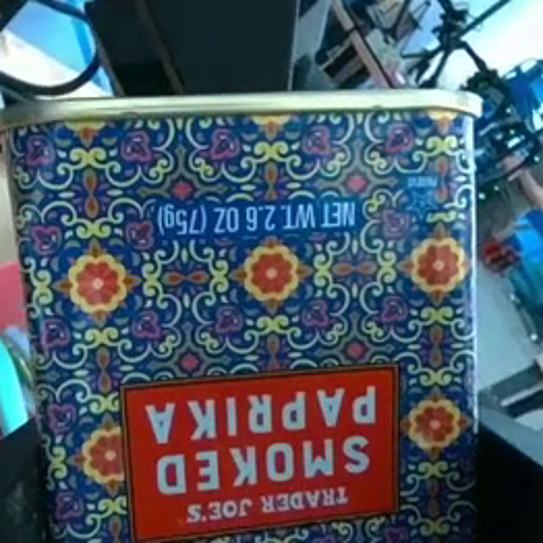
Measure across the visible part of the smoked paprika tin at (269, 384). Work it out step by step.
Physical size ~ 5.7 cm
Opposite edges: (35, 391), (472, 378)
Size in the image = sqrt((472 - 35)**2 + (391 - 378)**2) = 437 px
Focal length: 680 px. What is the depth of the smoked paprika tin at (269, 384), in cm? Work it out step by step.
Depth = focal length * physical size / size in the image = 680 * 5.7 / 437 = 8.9 cm
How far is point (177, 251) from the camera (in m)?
0.08
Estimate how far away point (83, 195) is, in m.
0.08
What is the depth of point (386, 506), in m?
0.09
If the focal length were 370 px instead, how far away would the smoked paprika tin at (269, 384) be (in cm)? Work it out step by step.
Depth = focal length * physical size / size in the image = 370 * 5.7 / 437 = 4.8 cm
